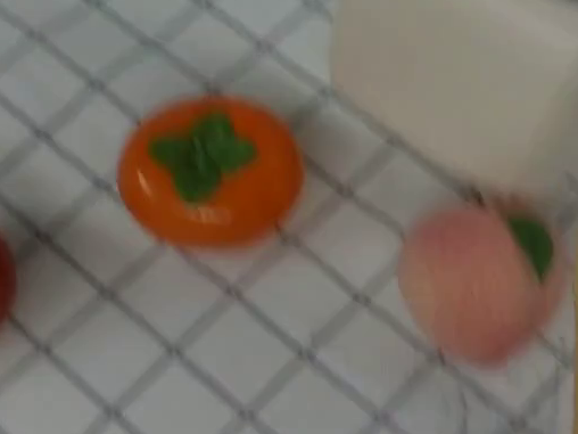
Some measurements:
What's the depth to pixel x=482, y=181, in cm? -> Maybe 47.0 cm.
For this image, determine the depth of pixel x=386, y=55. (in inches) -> Depth: 17.2 in.
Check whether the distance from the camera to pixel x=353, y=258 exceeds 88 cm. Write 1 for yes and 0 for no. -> 0
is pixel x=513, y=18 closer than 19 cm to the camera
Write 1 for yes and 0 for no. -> 0
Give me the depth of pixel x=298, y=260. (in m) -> Roughly 0.526 m from the viewpoint.
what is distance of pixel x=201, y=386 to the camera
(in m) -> That's 0.501 m.
